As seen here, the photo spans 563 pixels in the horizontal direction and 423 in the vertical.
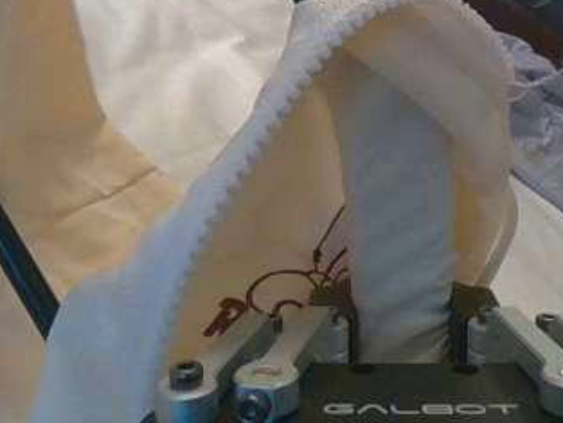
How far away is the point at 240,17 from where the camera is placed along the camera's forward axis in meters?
0.80

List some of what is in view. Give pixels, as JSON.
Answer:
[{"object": "fabric", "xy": [398, 227]}]

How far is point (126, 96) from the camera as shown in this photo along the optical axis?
1.784ft

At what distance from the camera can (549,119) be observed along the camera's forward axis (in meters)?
0.96

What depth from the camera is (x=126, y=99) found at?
0.54m

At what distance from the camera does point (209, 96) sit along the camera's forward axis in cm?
59.5

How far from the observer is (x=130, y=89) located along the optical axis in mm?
556

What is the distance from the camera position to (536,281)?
25.26 inches
